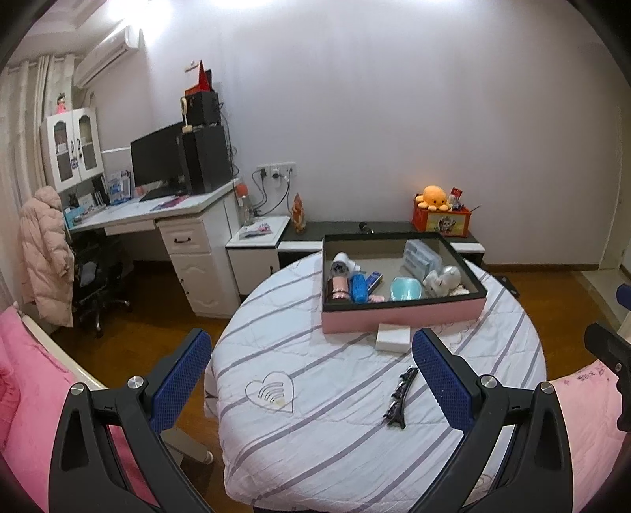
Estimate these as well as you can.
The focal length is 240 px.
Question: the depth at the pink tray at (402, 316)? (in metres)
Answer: approximately 0.345 metres

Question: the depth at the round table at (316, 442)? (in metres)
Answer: approximately 0.216 metres

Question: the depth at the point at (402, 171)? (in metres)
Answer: approximately 1.335 metres

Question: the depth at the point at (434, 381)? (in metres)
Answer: approximately 0.081 metres

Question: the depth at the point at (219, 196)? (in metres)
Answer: approximately 1.220 metres

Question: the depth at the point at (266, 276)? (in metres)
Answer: approximately 1.379 metres

